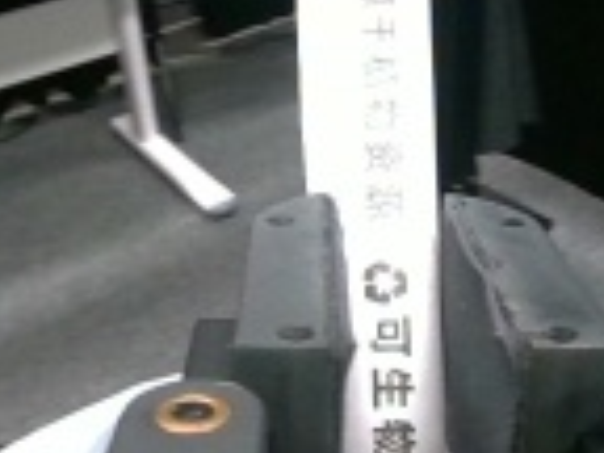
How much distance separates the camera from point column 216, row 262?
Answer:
1.81 metres
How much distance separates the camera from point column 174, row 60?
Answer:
2.58 metres
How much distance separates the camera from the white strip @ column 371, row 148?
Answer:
0.10 metres
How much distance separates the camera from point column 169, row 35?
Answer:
2.55 metres
